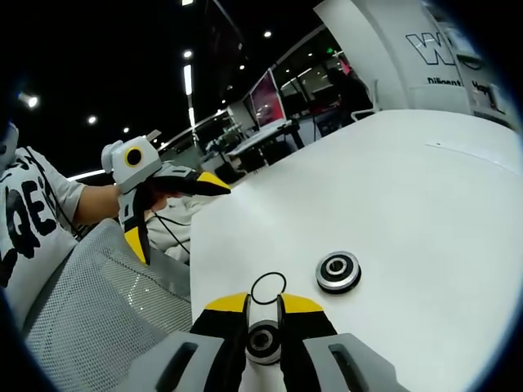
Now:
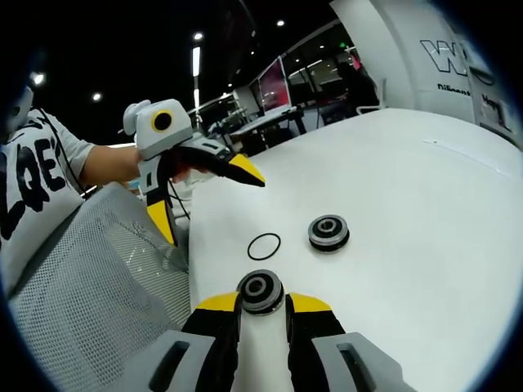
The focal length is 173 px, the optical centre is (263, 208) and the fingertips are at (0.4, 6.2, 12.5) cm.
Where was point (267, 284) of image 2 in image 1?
[273, 338]
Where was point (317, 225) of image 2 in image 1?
[325, 265]
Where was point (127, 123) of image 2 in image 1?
[105, 163]
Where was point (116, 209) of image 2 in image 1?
[112, 247]
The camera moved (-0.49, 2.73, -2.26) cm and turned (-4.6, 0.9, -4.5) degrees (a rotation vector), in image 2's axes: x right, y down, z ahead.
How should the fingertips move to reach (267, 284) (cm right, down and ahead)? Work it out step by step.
Same point in image 1: (273, 338)
Lens distortion: too large to triangulate
Depth ≈ 13.7 cm
Right of the camera ≈ 0.4 cm
Down from the camera ≈ 6.5 cm
From the fingertips = (right, down, depth) − fingertips = (0.4, 6.5, 13.7) − (0.4, 6.2, 12.5) = (0.0, 0.3, 1.2) cm
Between the fingers? maybe
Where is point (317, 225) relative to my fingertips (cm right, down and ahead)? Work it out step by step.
Same point in image 1: (325, 265)
Lens distortion: too large to triangulate
Depth ≈ 17.4 cm
Right of the camera ≈ 5.7 cm
Down from the camera ≈ 1.8 cm
From the fingertips = (right, down, depth) − fingertips = (5.7, 1.8, 17.4) − (0.4, 6.2, 12.5) = (5.3, -4.4, 4.9) cm
Between the fingers? no
